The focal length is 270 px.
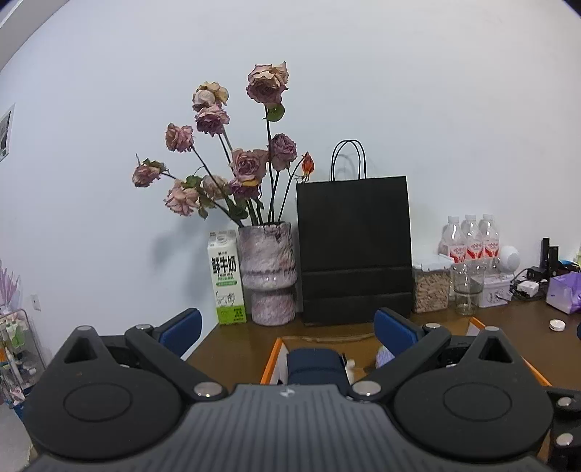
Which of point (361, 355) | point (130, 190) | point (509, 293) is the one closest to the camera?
point (361, 355)

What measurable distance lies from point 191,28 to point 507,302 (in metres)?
1.30

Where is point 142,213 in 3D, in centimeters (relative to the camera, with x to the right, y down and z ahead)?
(-47.5, -9.7, 78.7)

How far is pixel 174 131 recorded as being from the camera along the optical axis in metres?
0.52

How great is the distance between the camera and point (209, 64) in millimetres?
695

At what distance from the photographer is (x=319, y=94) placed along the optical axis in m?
0.67

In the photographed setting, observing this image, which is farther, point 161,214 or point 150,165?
point 161,214

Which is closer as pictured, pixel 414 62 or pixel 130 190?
pixel 414 62

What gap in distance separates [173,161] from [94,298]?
642mm

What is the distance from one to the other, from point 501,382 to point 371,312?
588mm

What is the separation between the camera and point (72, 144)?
798 millimetres

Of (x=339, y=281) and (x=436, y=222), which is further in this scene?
(x=436, y=222)

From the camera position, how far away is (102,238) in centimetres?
82.3

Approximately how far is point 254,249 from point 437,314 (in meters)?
0.48

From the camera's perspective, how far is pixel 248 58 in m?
0.68

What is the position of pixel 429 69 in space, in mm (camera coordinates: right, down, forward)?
(421, -519, 610)

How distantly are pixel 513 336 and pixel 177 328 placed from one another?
0.60 m

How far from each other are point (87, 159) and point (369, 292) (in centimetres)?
107.0

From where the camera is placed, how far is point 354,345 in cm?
40.8

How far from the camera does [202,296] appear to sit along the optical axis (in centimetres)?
79.1

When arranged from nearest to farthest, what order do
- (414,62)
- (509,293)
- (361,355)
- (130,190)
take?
(361,355) < (509,293) < (414,62) < (130,190)

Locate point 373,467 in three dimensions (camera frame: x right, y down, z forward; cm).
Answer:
(1.5, 4.0, 3.4)

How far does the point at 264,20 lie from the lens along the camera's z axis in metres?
0.65
